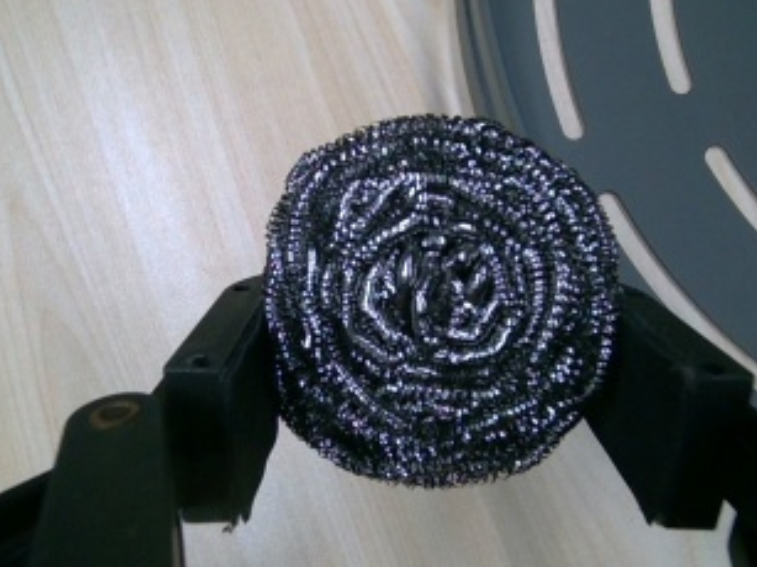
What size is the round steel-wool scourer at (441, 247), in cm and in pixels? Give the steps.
Actual span ~ 5.0 cm
Edges: (441, 117), (441, 484)
Span in pixels = 484 - 117 = 367 px
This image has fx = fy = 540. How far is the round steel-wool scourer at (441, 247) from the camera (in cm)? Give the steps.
Distance from the camera = focal length * actual span / span in pixels = 540 * 5.0 / 367 = 7.4 cm
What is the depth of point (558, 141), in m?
0.183
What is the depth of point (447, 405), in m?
0.071
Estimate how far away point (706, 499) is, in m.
0.068
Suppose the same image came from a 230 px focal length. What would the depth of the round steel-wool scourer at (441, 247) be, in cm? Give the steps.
Distance from the camera = focal length * actual span / span in pixels = 230 * 5.0 / 367 = 3.1 cm
